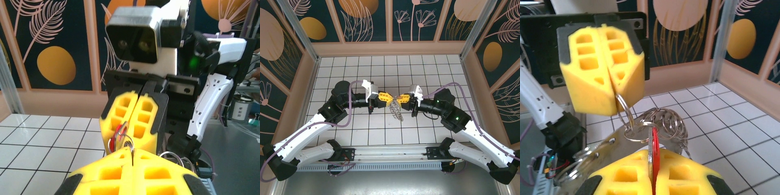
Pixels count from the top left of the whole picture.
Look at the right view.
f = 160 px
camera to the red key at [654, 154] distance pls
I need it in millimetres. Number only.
72
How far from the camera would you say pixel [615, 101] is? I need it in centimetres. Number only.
8.8
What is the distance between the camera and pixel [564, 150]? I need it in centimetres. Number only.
43.9
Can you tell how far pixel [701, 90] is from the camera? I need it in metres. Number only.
0.815
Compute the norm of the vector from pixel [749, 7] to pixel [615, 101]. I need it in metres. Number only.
0.831
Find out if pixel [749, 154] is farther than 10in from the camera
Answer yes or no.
Yes
